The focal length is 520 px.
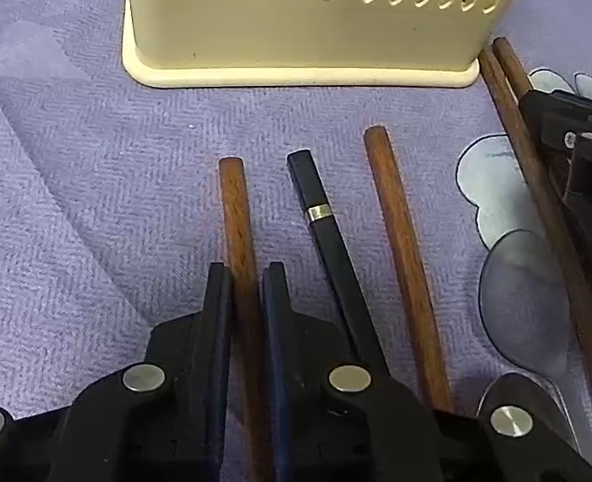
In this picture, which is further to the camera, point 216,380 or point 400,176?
point 400,176

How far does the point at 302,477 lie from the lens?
7.1 centimetres

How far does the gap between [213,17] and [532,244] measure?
0.403 ft

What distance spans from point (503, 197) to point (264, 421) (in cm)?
10.5

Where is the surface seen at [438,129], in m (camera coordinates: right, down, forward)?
(0.050, -0.037, 0.173)

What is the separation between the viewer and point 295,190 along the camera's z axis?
150 millimetres

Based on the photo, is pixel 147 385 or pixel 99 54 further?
pixel 99 54

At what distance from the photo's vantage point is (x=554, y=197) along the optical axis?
0.164 m

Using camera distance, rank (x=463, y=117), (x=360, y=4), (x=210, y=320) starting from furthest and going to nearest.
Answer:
(x=463, y=117)
(x=360, y=4)
(x=210, y=320)

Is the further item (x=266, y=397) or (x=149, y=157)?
(x=149, y=157)

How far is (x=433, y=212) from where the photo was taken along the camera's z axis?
0.157 m

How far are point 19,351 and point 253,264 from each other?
0.064 meters

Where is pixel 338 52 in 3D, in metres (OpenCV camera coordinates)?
(0.015, -0.061, 0.162)

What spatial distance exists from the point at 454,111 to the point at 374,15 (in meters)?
0.050

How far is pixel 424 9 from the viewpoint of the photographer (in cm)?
15.0

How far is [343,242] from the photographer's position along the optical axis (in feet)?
0.461

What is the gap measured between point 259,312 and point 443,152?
3.39 inches

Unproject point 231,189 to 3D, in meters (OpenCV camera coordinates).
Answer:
(-0.018, -0.014, 0.144)

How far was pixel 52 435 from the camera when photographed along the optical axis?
2.80 inches

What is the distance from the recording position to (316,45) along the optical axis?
0.517ft

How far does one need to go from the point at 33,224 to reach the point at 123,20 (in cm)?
8.4

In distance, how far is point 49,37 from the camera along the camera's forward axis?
15.8cm

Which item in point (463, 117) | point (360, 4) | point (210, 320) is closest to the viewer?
point (210, 320)
